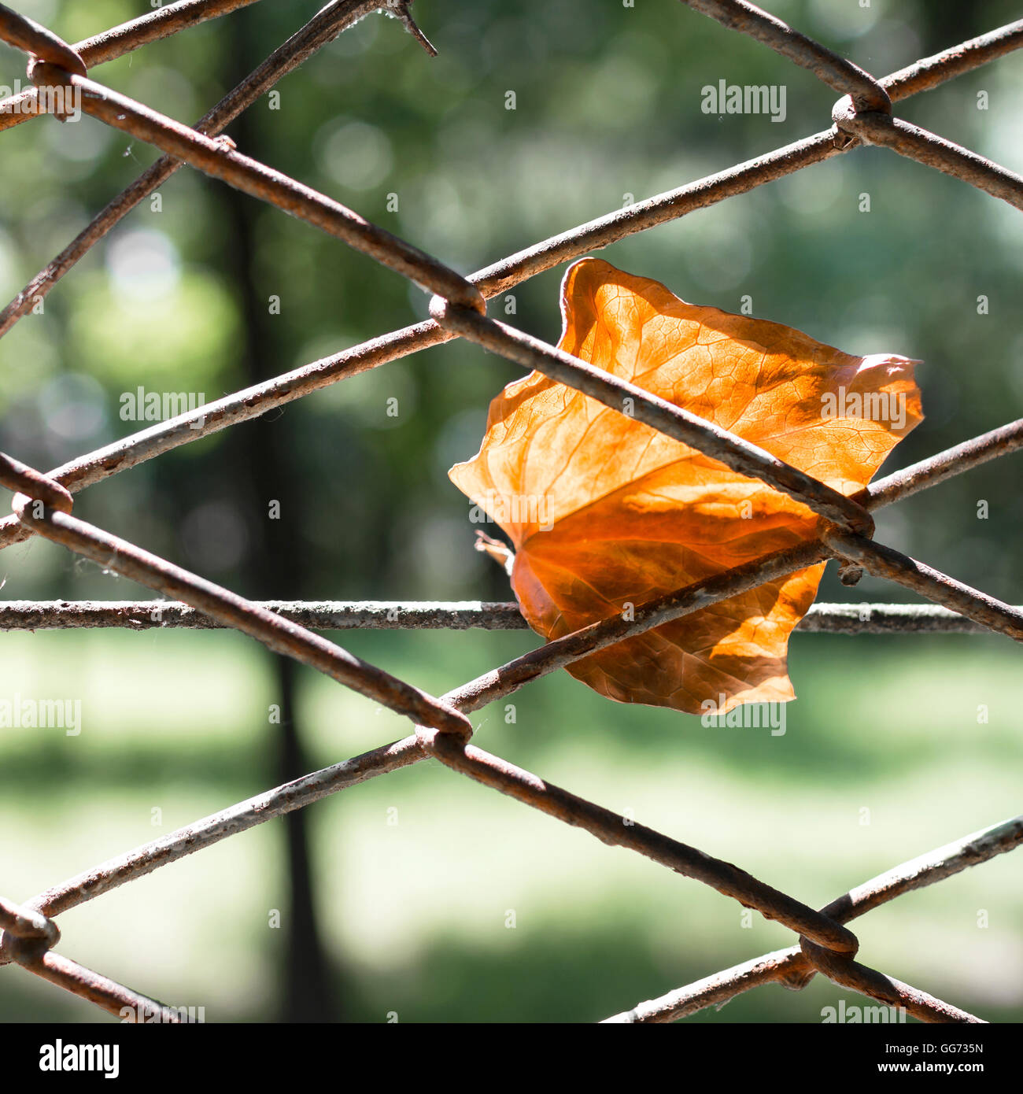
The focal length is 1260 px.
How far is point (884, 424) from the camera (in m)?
0.175
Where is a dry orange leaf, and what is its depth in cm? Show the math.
Location: (670, 491)
Endpoints: (577, 678), (758, 320)
Span in pixels = sqrt((758 - 577)**2 + (678 - 320)**2) = 401 px
Physical span ~ 5.8 cm
Distance = focal length * physical span / span in pixels = 1260 * 5.8 / 401 = 18.2 cm
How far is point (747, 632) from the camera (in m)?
0.183
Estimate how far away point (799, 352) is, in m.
0.179
